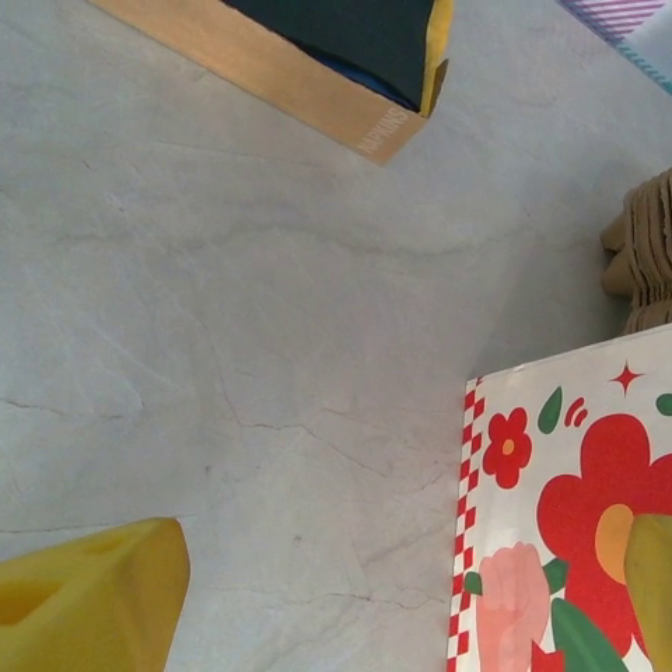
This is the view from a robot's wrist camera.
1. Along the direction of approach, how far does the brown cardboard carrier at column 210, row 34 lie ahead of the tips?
Around 10.7 inches forward.
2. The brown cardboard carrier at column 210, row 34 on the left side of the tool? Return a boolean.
true
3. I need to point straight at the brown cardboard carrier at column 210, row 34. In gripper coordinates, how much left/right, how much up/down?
It's 4.1 inches left and 3.6 inches up.
